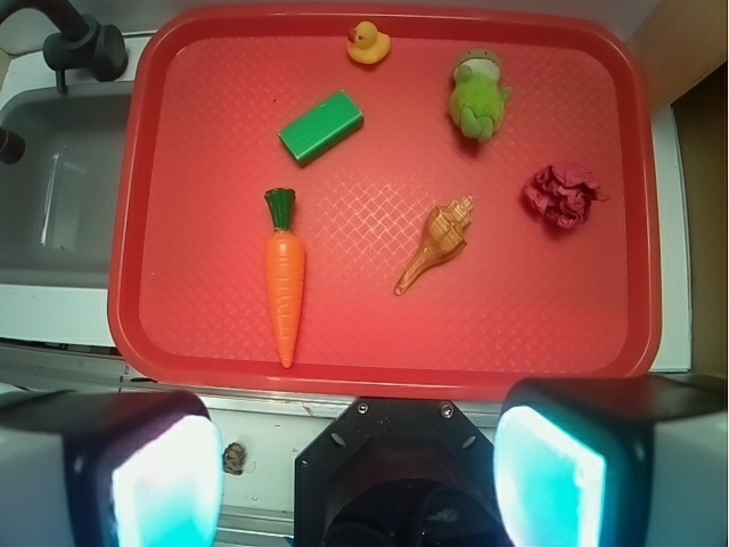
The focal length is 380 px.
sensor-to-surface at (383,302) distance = 26 cm
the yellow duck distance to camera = 27 cm
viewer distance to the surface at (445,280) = 26 cm
